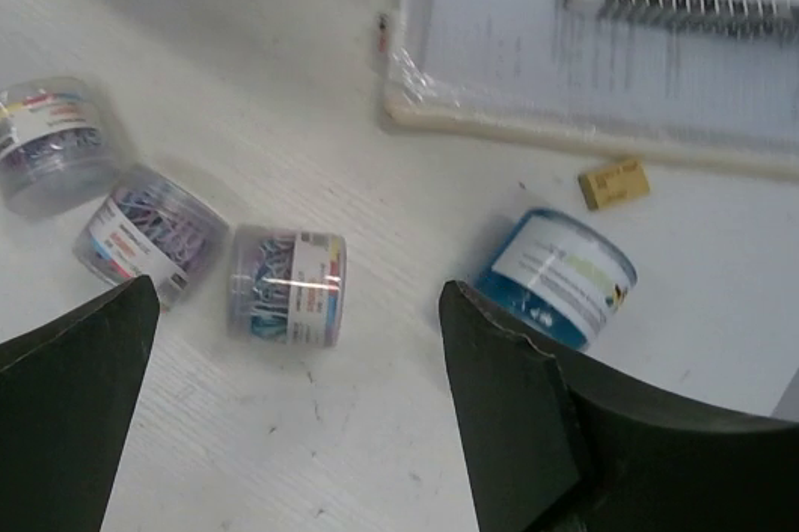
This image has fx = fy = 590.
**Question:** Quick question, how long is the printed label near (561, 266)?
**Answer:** 5.7 centimetres

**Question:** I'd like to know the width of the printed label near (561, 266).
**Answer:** 3.6 centimetres

